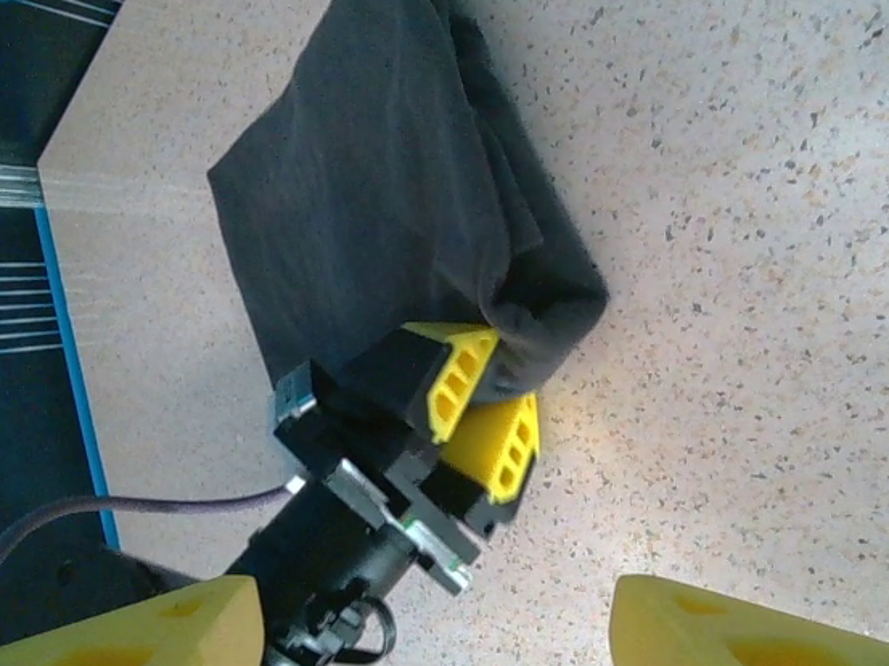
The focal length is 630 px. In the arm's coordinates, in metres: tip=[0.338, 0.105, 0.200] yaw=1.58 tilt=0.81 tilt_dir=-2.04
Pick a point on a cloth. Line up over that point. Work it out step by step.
Cloth: pixel (385, 200)
Where the gripper would land: (788, 416)
Error right in the picture ≈ -0.180 m
Error up in the picture ≈ 0.094 m
Picture right, in the arm's axes = (cos(yaw), sin(yaw)) = (cos(1.58), sin(1.58)) = (-0.009, 1.000)
Picture up, in the arm's axes = (-sin(yaw), cos(yaw)) = (-1.000, -0.009)
Move = error right * picture right + error up * picture up = -0.180 * (-0.009, 1.000) + 0.094 * (-1.000, -0.009) = (-0.092, -0.181) m
New position = tip + move = (0.338, 0.105) + (-0.092, -0.181) = (0.246, -0.076) m
Length of the move = sqrt((-0.092)^2 + (-0.181)^2) = 0.203 m
Lined up to begin with (within 0.02 m)? 0.203 >= 0.02, so no
